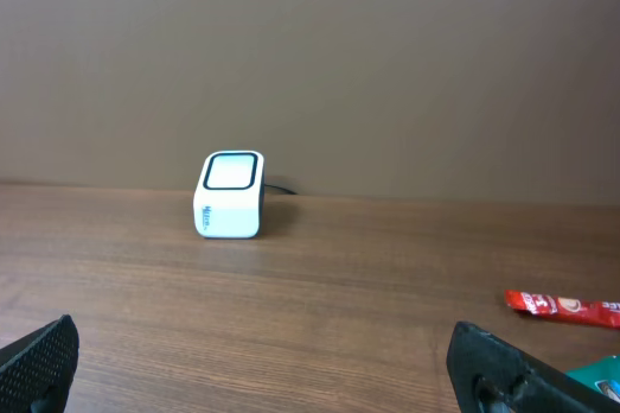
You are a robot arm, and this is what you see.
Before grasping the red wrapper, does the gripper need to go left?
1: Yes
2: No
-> 2
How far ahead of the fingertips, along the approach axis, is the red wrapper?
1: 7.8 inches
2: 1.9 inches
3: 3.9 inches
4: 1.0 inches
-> 1
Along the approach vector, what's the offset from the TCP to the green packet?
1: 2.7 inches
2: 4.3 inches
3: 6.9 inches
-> 2
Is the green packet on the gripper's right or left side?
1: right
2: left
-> 1
